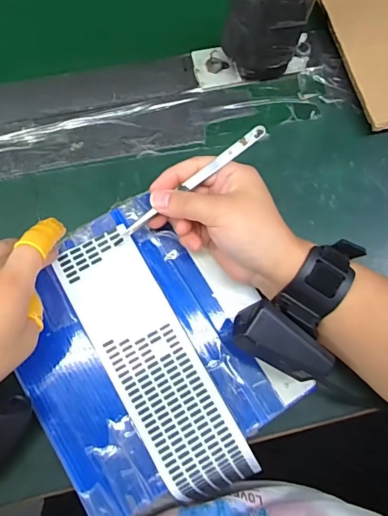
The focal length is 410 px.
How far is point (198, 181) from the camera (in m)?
0.31
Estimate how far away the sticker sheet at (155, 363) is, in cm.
31.7
